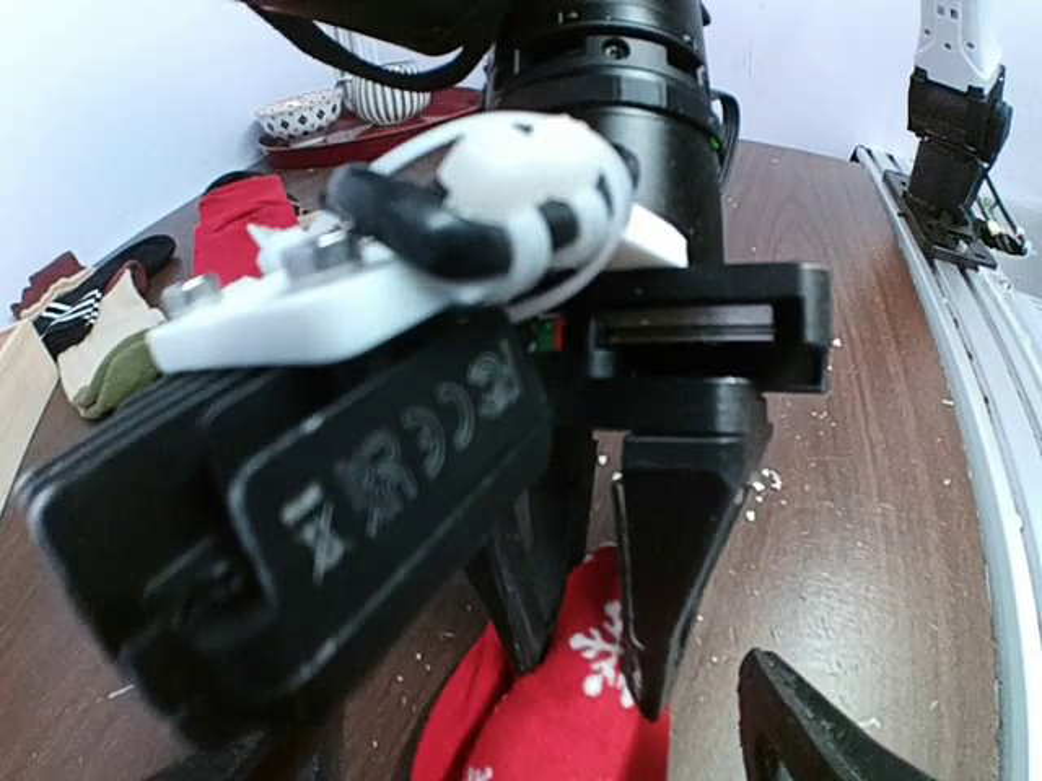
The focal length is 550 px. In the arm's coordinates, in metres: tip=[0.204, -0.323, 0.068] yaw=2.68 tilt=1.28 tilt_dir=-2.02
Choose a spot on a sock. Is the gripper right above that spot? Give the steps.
Sock: at (565, 723)
Going straight down, the gripper lands at: (541, 686)
Offset right in the image ~ 0.004 m
Offset up in the image ~ -0.002 m
Image right, in the arm's axes = (cos(yaw), sin(yaw)) = (cos(2.68), sin(2.68)) = (-0.895, 0.445)
Image up, in the arm's axes = (-sin(yaw), cos(yaw)) = (-0.445, -0.895)
Move = offset right * image right + offset up * image up = 0.004 * (-0.895, 0.445) + (-0.002) * (-0.445, -0.895) = (-0.003, 0.004) m
New position = tip + move = (0.204, -0.323) + (-0.003, 0.004) = (0.201, -0.319) m
Distance to move = sqrt((-0.003)**2 + 0.004**2) = 0.005 m
Lined up (within 0.02 m)? 0.005 < 0.02, so yes
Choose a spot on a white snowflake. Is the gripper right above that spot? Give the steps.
White snowflake: at (603, 650)
Going straight down, the gripper lands at: (541, 686)
Offset right in the image ~ 0.013 m
Offset up in the image ~ 0.016 m
Image right, in the arm's axes = (cos(yaw), sin(yaw)) = (cos(2.68), sin(2.68)) = (-0.895, 0.445)
Image up, in the arm's axes = (-sin(yaw), cos(yaw)) = (-0.445, -0.895)
Move = offset right * image right + offset up * image up = 0.013 * (-0.895, 0.445) + 0.016 * (-0.445, -0.895) = (-0.019, -0.009) m
New position = tip + move = (0.204, -0.323) + (-0.019, -0.009) = (0.185, -0.332) m
Distance to move = sqrt((-0.019)**2 + (-0.009)**2) = 0.021 m
Lined up (within 0.02 m)? 0.021 >= 0.02, so no
